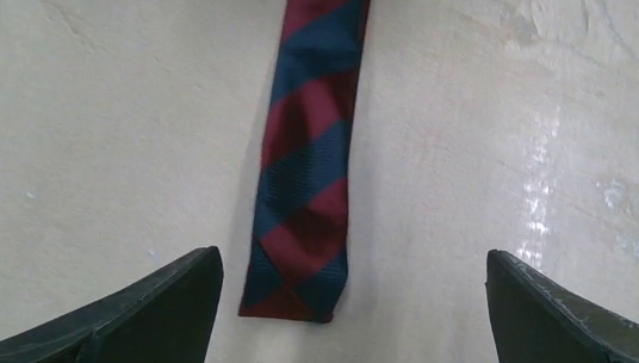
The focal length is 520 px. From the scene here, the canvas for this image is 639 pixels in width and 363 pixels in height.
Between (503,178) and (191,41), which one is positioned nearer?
(503,178)

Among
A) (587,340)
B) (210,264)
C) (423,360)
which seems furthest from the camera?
(423,360)

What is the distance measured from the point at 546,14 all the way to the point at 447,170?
9.4 centimetres

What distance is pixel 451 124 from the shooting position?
0.226m

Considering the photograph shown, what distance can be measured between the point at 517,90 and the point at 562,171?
0.042 m

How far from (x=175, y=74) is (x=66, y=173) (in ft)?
0.204

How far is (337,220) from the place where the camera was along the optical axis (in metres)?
0.187

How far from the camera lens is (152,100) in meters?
0.236

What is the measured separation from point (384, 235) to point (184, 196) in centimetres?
8.6

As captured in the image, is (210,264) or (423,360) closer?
(210,264)

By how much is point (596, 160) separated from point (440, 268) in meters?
0.087

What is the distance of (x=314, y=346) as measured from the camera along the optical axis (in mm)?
206

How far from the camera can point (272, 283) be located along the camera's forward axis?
181mm

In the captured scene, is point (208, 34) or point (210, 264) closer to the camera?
point (210, 264)

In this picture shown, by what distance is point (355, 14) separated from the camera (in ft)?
0.747

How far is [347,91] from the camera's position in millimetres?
211

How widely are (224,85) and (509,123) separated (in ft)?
0.424

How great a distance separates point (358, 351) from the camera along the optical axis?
0.204 metres

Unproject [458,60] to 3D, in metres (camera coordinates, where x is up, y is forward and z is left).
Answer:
(0.056, 0.234, -0.065)

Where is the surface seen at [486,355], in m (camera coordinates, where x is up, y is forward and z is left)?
(-0.070, 0.201, -0.067)

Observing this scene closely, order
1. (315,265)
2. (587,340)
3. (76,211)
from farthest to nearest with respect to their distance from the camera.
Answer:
(76,211) → (315,265) → (587,340)

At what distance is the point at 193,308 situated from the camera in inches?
5.14

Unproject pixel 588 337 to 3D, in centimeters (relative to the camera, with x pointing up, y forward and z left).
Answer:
(-2.6, 8.0, -4.4)
